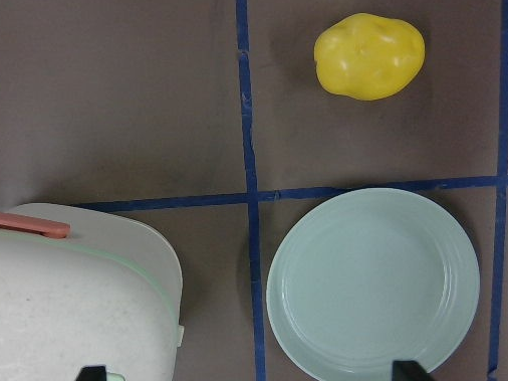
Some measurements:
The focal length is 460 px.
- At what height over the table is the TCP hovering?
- about 0.290 m
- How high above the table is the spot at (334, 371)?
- about 0.018 m
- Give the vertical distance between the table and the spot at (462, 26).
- about 0.000 m
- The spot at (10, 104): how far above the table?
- about 0.000 m
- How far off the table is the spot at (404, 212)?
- about 0.015 m
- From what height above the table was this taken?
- about 0.438 m
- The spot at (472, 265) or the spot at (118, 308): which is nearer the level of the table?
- the spot at (472, 265)
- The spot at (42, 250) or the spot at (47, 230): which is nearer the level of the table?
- the spot at (47, 230)
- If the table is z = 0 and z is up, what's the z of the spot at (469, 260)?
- about 0.017 m
